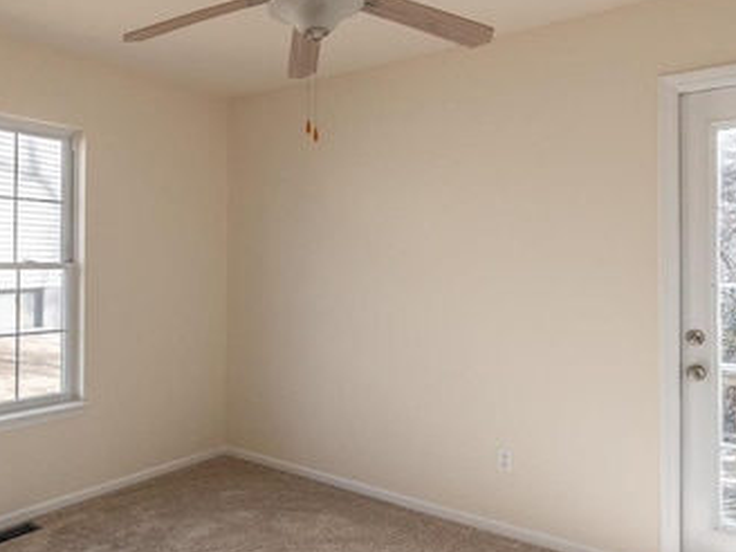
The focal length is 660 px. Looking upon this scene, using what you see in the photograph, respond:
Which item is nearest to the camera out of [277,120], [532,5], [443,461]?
[532,5]

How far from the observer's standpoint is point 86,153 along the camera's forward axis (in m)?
3.75

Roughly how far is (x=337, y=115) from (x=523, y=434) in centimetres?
218

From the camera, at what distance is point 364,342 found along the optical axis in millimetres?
4115

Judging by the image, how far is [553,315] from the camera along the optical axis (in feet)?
11.3

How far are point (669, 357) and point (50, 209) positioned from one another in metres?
3.32

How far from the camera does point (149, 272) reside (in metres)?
4.17

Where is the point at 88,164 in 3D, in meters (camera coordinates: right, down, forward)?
(-1.66, -0.66, 3.76)

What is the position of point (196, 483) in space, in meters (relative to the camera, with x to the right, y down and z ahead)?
(-1.10, 1.32, 4.12)

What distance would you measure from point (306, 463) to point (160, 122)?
2.44 m

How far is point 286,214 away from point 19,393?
1984 mm

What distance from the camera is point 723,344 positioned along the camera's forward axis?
3.08 metres

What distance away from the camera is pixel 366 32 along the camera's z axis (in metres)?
3.42

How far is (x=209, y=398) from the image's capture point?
4.66 m

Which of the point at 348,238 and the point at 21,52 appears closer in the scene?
the point at 21,52

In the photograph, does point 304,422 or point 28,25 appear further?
point 304,422

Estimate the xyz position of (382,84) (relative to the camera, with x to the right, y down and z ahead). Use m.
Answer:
(0.07, -1.15, 3.98)

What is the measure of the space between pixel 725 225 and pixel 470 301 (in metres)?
1.24

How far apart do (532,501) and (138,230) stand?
2.77 metres

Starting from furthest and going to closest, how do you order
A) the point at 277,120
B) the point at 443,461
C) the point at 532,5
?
the point at 277,120
the point at 443,461
the point at 532,5

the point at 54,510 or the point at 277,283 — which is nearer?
the point at 54,510

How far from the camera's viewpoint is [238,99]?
15.3 feet

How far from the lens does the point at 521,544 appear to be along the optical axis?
11.4 ft
